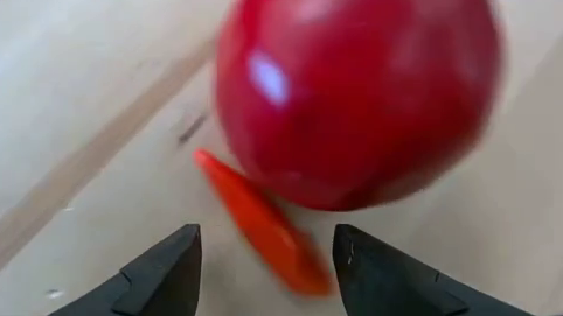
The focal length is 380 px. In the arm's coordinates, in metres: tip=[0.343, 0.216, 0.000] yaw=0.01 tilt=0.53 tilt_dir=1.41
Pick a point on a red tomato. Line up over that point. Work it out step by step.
Red tomato: pixel (359, 51)
Where the gripper would land: (272, 244)
Error right in the picture ≈ 0.006 m
Error up in the picture ≈ 0.033 m
Picture right, in the arm's axes = (cos(yaw), sin(yaw)) = (cos(0.01), sin(0.01)) = (1.000, 0.010)
Picture up, in the arm's axes = (-sin(yaw), cos(yaw)) = (-0.010, 1.000)
Move = error right · picture right + error up · picture up = 0.006 · (1.000, 0.010) + 0.033 · (-0.010, 1.000) = (0.006, 0.033) m
Target = tip + move = (0.343, 0.216) + (0.006, 0.033) = (0.349, 0.249) m
Length of the move = √(0.006² + 0.033²) = 0.034 m
Already lined up (within 0.02 m)? 0.034 ≥ 0.02, so no
